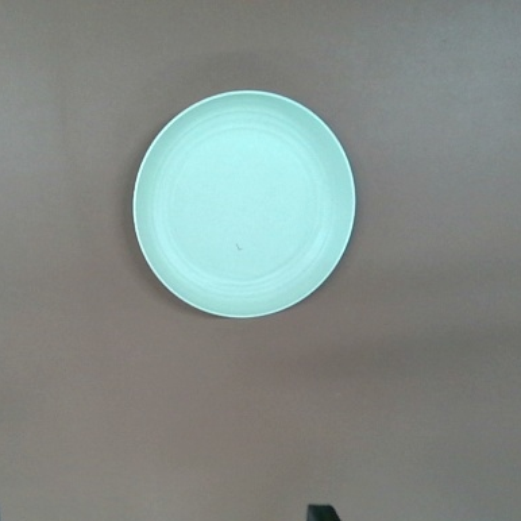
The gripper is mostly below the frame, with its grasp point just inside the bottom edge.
My fingers need to get to the smooth pale green plate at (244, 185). Left or right, up or down, forward or back, by how much each in inches? Answer: right: 2.7, up: 6.3, forward: 15.7
